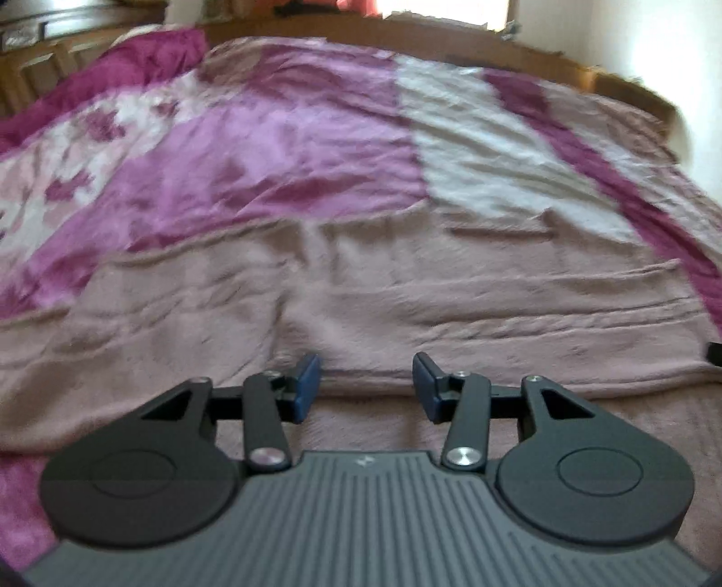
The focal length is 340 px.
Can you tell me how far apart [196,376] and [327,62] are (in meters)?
0.919

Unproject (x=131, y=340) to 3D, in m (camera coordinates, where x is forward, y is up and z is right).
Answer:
(0.165, -0.038, -0.142)

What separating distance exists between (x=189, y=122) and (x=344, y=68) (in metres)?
0.452

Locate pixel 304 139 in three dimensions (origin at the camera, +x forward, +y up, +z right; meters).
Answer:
(0.462, 0.203, -0.090)

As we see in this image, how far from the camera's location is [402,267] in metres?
0.251

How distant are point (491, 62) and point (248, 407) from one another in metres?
2.566

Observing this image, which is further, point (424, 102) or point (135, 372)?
point (424, 102)

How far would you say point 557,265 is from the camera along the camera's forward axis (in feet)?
0.877

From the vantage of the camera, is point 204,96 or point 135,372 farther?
point 204,96

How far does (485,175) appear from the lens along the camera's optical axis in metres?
0.406

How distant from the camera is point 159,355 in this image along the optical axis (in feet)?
0.525

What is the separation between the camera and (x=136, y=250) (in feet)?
0.750

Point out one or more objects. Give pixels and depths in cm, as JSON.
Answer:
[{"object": "striped bedspread", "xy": [289, 149], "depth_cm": 42.6}, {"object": "pale pink knitted garment", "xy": [361, 289], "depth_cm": 22.8}]

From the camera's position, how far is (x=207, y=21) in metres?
1.635

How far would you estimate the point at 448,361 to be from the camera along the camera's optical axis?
0.604 feet

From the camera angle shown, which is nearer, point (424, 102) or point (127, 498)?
point (127, 498)

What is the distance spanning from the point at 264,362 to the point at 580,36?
138.21 inches

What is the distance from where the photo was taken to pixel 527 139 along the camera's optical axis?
1.815 ft
